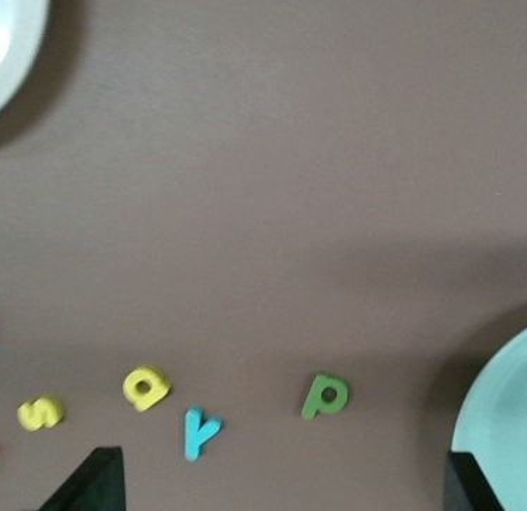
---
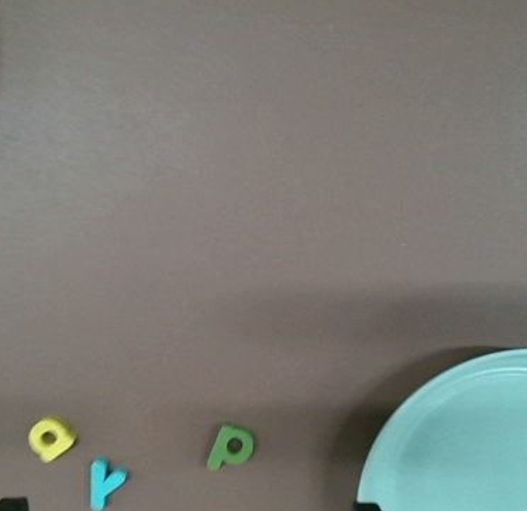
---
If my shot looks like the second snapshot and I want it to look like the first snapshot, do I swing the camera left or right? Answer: Left.
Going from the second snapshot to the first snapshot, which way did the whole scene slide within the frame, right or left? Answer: Right.
